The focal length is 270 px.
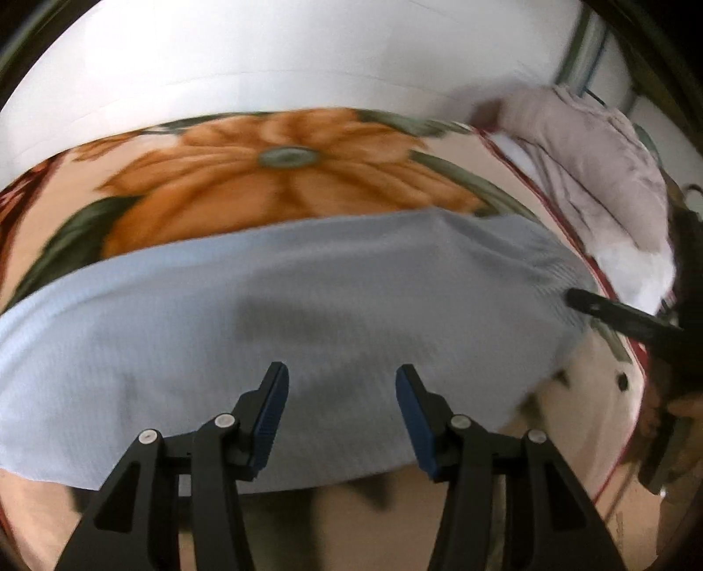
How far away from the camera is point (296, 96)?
1.547 feet

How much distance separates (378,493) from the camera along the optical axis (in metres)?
0.127

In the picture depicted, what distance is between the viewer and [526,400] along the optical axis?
17.3 cm

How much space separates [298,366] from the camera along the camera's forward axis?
5.79 inches

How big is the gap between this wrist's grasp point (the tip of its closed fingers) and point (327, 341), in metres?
0.030

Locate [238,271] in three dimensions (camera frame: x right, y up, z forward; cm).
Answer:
(-6.7, 1.9, 16.7)

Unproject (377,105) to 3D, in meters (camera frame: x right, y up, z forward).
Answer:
(0.094, 0.497, 0.553)

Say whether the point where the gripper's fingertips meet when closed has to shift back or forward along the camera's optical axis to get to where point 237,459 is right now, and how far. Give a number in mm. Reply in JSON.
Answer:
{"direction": "back", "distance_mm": 67}

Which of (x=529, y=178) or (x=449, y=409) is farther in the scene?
(x=529, y=178)

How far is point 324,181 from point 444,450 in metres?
0.265

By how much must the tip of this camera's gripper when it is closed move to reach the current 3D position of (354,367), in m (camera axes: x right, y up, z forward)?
(0.008, -0.005, 0.023)

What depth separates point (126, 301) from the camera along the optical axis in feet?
0.451

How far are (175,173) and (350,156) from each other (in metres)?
0.218

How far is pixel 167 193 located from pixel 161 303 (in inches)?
6.04

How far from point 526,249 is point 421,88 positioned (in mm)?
576

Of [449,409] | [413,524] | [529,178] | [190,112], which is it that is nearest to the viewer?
[449,409]

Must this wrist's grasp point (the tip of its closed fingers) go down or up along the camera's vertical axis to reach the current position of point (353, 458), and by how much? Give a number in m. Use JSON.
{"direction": "down", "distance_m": 0.052}

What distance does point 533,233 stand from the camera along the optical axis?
0.861ft

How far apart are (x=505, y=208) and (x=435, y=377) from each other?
306 millimetres

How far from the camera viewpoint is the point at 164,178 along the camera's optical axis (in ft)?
0.784

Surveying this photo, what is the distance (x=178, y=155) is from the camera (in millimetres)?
274

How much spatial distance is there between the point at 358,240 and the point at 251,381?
0.128 m

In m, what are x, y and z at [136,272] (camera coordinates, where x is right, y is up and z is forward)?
(-0.141, 0.018, 0.147)

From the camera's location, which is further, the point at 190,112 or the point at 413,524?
the point at 190,112

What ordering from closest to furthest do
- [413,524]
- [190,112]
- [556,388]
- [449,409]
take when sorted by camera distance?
[449,409]
[413,524]
[556,388]
[190,112]

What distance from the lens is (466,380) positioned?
16.1 centimetres

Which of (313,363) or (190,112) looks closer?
(313,363)
